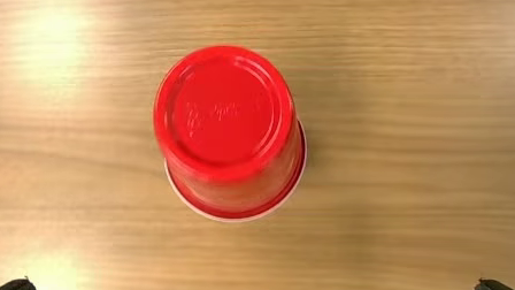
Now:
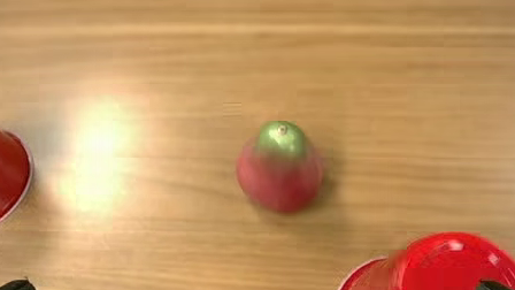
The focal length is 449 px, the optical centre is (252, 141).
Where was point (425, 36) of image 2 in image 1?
out of view
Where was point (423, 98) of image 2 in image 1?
[405, 46]
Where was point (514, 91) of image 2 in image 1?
[514, 36]
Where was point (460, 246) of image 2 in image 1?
moved
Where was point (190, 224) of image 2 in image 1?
[129, 213]
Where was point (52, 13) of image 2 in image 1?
out of view
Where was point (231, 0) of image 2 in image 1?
out of view
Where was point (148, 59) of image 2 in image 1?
out of view
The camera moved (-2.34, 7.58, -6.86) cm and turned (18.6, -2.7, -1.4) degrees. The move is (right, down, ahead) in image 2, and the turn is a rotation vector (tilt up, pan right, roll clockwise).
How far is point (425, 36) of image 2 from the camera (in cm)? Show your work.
Match in image 1: out of view, so can't triangulate
Estimated depth ≈ 41.6 cm
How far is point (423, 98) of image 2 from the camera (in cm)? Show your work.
Match in image 1: (405, 46)
Lens distortion: small
Without the rotation = (405, 46) rotated by (-18.6, 2.7, 1.4) degrees = (427, 197)
Parallax in y = 197 - 98 = 99 px
Pixels from centre = 197 - 141 = 56 px
Depth = (focal length · move down - pixels from centre · move ahead) / parallax = (449 · 7.58 - 56 · (-6.86)) / 99 = (3403.42 - (-384.16)) / 99 = 3787.58 / 99 = 38.3 cm
